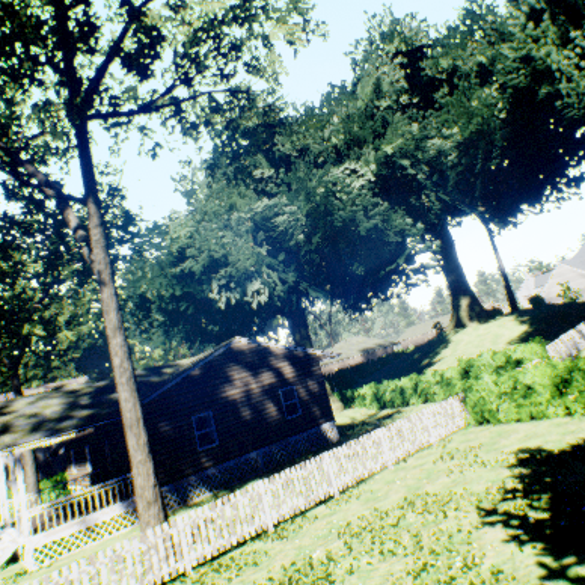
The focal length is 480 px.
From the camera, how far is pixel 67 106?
1628 cm

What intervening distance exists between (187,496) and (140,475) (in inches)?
444

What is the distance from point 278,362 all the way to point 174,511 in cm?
866

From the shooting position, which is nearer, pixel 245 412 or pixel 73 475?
pixel 245 412

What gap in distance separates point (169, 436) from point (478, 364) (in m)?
16.9

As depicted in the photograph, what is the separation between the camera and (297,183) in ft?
94.2

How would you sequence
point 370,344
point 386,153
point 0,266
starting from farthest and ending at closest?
point 370,344 > point 0,266 > point 386,153

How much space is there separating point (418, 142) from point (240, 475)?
23393 millimetres

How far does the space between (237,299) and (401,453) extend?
59.3ft

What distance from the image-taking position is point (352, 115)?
1312 inches

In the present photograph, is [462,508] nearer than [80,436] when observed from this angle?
Yes

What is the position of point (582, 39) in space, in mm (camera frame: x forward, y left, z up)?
(20345, -13350, 11616)

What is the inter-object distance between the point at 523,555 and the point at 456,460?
754 cm

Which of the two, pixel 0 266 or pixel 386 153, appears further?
pixel 0 266

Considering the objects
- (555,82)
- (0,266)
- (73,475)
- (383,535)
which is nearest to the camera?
(383,535)

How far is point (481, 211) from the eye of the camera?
40.1 m

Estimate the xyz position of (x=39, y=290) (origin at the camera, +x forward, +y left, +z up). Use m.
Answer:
(41.64, 20.93, 0.44)

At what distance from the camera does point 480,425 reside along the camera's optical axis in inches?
788

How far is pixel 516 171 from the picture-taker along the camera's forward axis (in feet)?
126

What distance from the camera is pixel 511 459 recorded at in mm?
14217

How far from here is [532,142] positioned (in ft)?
119

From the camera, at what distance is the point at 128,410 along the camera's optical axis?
14844 millimetres

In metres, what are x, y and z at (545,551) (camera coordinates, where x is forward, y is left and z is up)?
(8.51, -4.32, -4.34)
